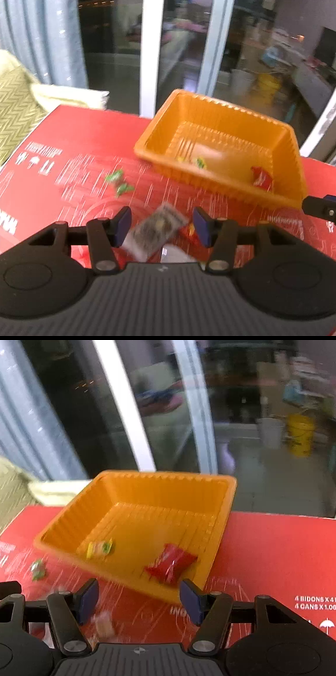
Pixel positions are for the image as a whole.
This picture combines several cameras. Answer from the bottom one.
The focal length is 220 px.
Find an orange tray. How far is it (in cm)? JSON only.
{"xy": [157, 483], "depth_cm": 37.5}
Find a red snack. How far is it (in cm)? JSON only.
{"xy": [170, 565], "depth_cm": 27.1}
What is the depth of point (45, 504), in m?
1.133
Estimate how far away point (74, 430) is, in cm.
119.8
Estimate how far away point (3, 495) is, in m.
0.960
